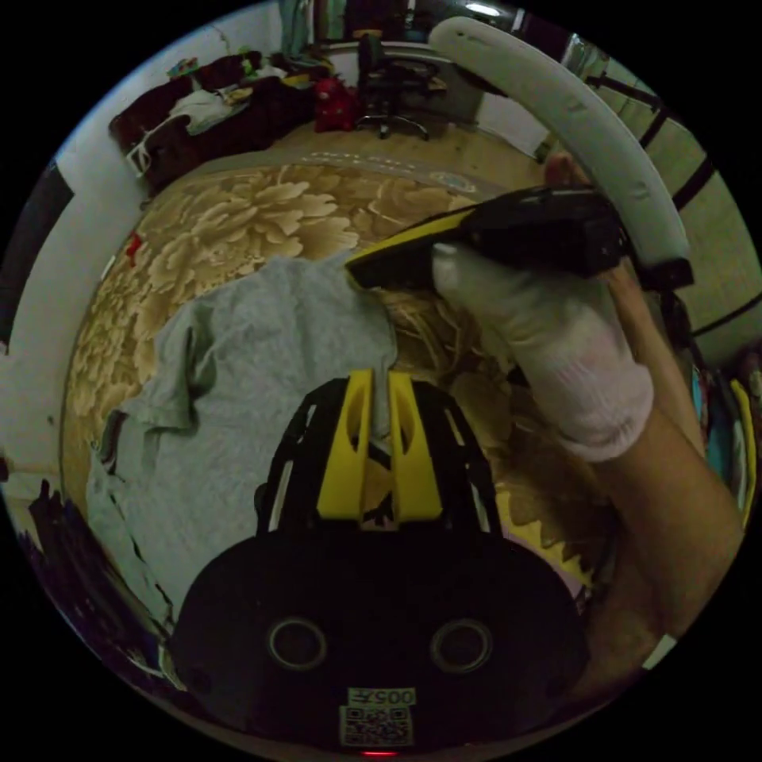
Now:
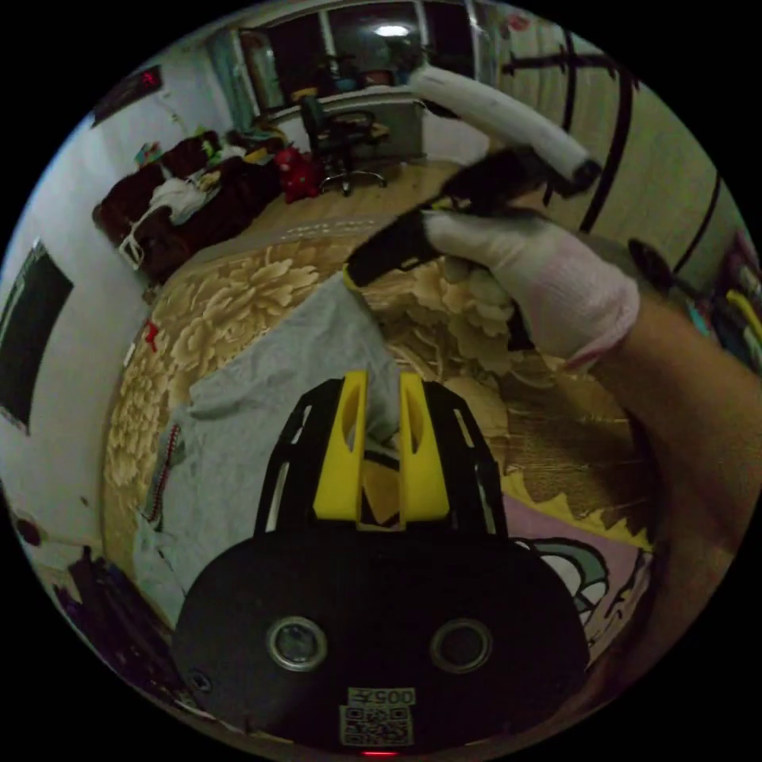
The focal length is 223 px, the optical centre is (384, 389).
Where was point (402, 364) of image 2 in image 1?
[415, 341]
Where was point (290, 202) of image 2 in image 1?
[320, 131]
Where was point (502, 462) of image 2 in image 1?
[495, 474]
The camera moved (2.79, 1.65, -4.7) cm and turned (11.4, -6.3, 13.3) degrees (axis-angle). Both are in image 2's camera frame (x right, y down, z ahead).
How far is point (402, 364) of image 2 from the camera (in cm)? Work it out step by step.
In image 1: (415, 341)
Lens distortion: small
With the camera's turn undone = (415, 341) rotated by (-11.4, 6.3, -13.3) degrees = (432, 377)
Disparity in x = 432 - 402 = 30 px
Pixels from centre = 432 - 384 = 48 px
Depth = (focal length · move right - pixels from centre · move ahead) / disparity = (223 · 2.79 - 48 · (-4.7)) / 30 = (622.17 - (-225.6)) / 30 = 847.77 / 30 = 28.3 cm
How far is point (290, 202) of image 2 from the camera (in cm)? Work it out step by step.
In image 1: (320, 131)
Lens distortion: too large to triangulate
Depth ≈ 182.6 cm
